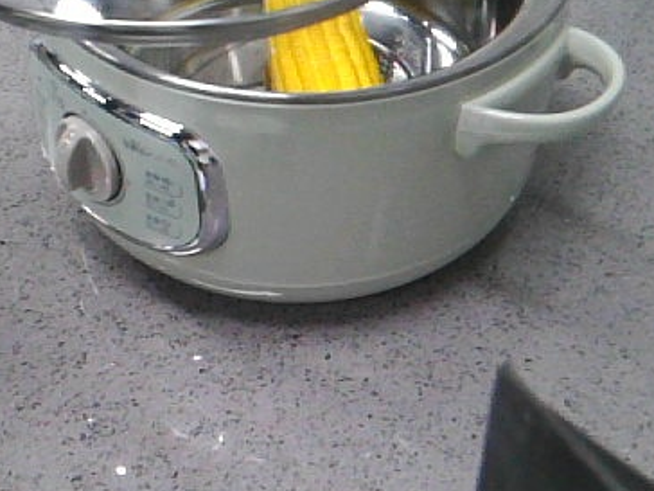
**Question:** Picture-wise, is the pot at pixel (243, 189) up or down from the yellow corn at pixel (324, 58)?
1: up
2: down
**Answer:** 2: down

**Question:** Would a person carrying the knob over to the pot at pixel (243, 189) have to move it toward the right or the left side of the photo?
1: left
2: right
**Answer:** 2: right

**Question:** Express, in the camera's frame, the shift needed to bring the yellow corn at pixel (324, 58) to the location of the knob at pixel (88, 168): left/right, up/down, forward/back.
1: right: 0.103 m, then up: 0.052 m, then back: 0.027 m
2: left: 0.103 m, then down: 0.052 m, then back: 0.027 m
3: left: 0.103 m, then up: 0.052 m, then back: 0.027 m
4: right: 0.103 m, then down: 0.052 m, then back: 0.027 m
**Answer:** 2: left: 0.103 m, then down: 0.052 m, then back: 0.027 m

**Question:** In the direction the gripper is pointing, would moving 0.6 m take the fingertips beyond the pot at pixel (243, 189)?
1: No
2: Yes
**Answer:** 2: Yes

